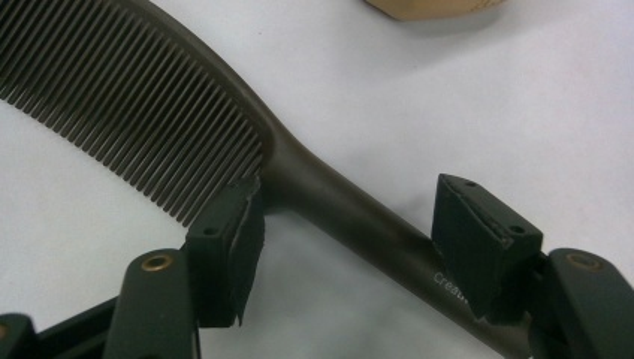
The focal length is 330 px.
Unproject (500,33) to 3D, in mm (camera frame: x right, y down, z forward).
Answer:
(80, -64, 140)

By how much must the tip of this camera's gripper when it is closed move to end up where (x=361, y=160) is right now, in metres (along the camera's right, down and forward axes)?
(0.007, -0.015, 0.008)

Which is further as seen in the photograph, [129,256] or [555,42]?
[555,42]

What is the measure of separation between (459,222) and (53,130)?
127mm

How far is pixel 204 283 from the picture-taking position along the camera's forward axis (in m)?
0.064

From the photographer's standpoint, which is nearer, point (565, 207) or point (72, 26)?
point (72, 26)

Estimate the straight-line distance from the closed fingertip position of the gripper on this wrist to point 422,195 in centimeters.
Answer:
3.3

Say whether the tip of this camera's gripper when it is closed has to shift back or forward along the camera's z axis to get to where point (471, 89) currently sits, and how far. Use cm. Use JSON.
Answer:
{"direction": "forward", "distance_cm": 2.1}

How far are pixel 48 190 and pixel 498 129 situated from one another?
0.544 ft

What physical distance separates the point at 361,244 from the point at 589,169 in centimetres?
11.2

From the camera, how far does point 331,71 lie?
12.4cm

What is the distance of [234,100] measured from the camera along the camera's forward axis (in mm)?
107

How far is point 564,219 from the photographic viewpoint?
0.134 m

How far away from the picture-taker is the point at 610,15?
152mm

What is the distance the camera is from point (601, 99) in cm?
14.5

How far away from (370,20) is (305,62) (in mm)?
33

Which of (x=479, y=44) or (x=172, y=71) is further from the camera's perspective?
(x=479, y=44)

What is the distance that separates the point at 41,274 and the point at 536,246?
0.444 feet

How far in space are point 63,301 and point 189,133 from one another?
0.212 feet

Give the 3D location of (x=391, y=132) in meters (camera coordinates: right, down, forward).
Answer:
(0.028, -0.018, 0.125)

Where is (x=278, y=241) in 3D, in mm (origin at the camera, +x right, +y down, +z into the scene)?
(-13, 22, 113)

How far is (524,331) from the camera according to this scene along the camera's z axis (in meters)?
0.090

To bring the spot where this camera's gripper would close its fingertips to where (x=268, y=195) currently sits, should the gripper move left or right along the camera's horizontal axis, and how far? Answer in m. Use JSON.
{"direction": "left", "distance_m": 0.026}

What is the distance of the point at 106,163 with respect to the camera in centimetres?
10.5

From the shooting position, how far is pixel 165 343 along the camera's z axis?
0.046 m
